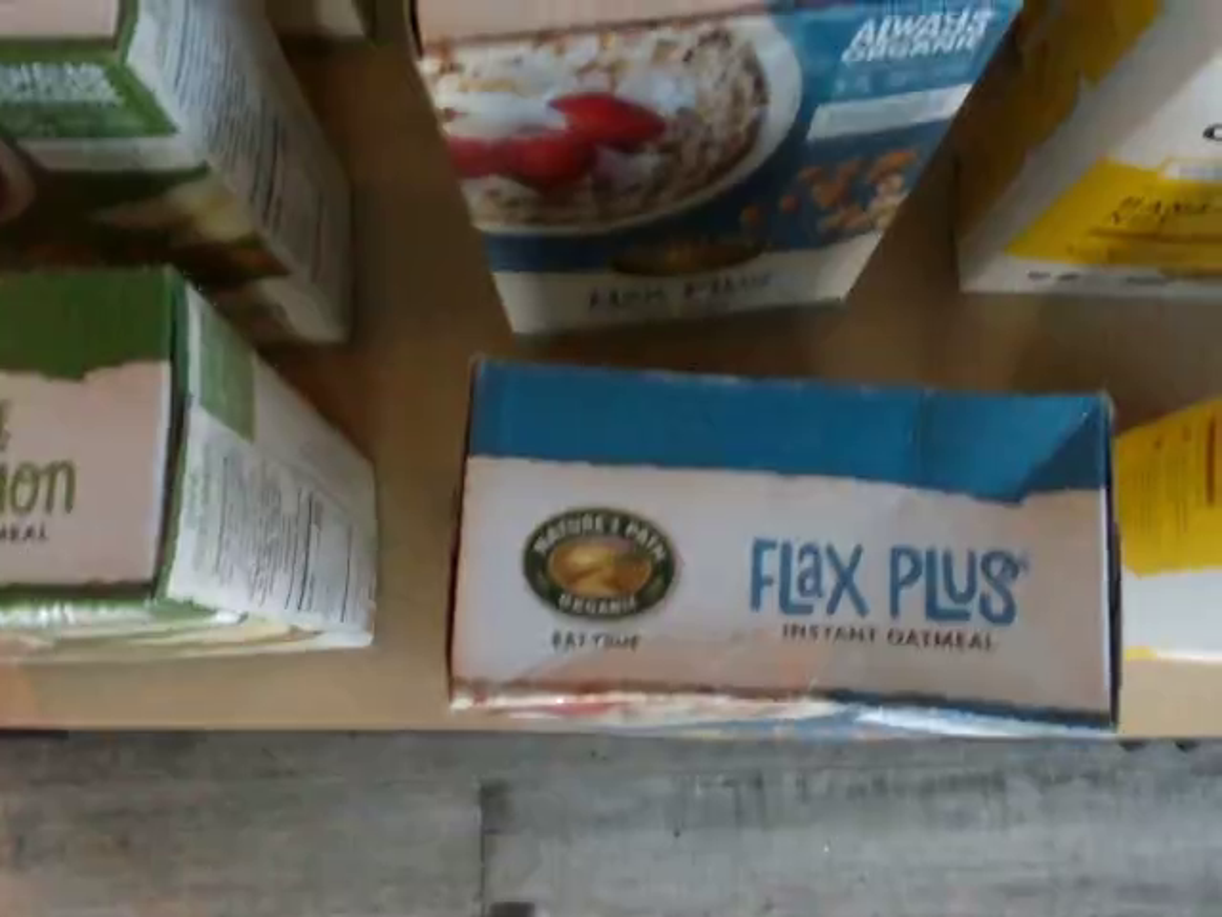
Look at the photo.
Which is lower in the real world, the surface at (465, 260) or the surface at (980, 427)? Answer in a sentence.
It's the surface at (465, 260).
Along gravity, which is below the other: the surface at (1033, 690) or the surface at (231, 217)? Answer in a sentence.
The surface at (231, 217) is lower.
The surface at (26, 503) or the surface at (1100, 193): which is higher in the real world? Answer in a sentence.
It's the surface at (26, 503).
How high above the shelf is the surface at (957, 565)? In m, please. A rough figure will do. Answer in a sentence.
It's 0.20 metres up.
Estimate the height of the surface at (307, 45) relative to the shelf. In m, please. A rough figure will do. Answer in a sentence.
Its height is 0.00 metres.
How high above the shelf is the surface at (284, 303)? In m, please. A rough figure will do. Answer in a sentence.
It's 0.05 metres up.
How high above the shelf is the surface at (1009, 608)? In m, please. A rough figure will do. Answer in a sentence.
Its height is 0.20 metres.
